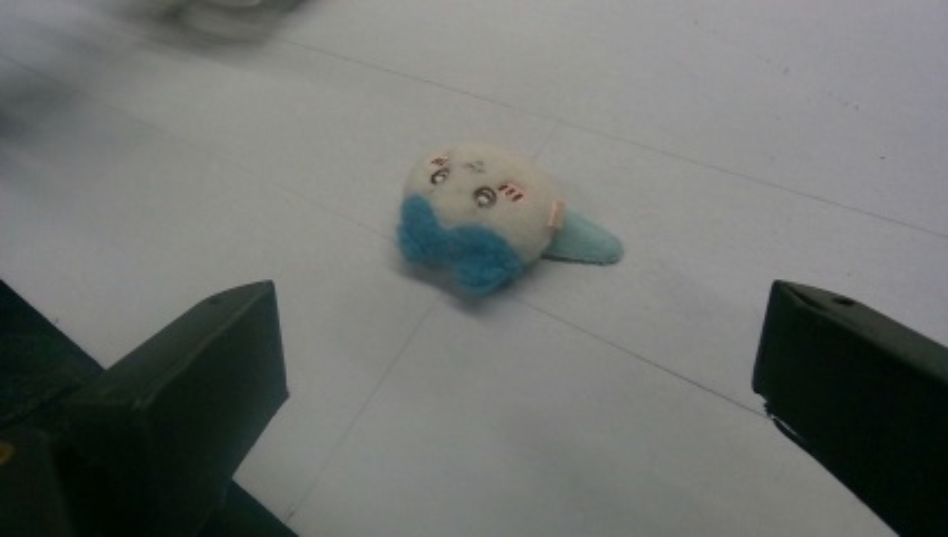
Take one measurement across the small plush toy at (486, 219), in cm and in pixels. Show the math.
Physical size ≈ 7.1 cm
Edge pixels: (408, 179), (567, 261)
Size in pixels = √((567 - 408)² + (261 - 179)²) = 179 px
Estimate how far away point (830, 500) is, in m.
0.141
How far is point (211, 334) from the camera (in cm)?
7.2
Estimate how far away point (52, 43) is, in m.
0.352
